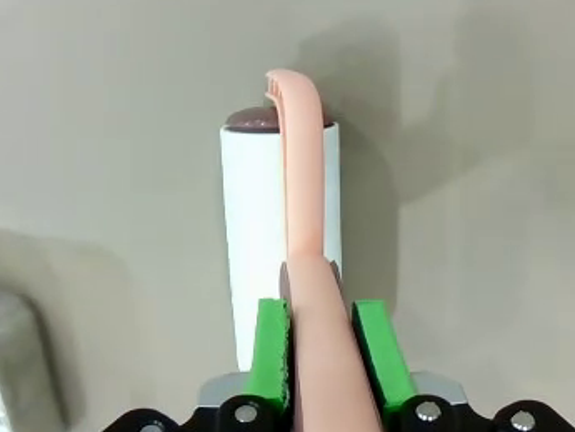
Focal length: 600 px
pixel (469, 172) depth (from camera) = 22 centimetres.
pixel (112, 374) distance from lens = 34 centimetres.
pixel (387, 72) depth = 22 centimetres.
pixel (135, 115) observed depth = 27 centimetres.
relative depth pixel (102, 389) wrt pixel (377, 210) = 10 centimetres.
camera-to-pixel (480, 387) distance = 25 centimetres.
pixel (112, 374) ↔ pixel (377, 210) distance = 19 centimetres.
